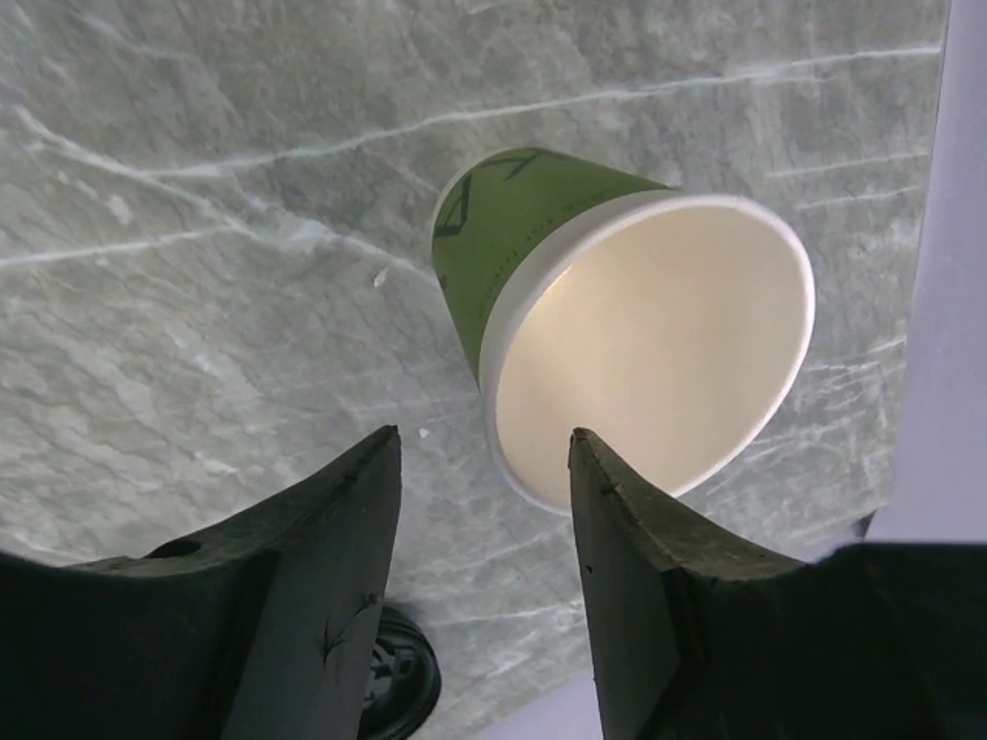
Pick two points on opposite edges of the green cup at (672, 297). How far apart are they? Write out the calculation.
Actual span: about 8.3 cm
Edge pixels: (468, 361), (805, 256)
Apparent span = sqrt((805 - 468)^2 + (361 - 256)^2) = 353 px
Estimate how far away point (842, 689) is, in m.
0.035
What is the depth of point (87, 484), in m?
0.228
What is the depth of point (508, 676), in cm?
39.8
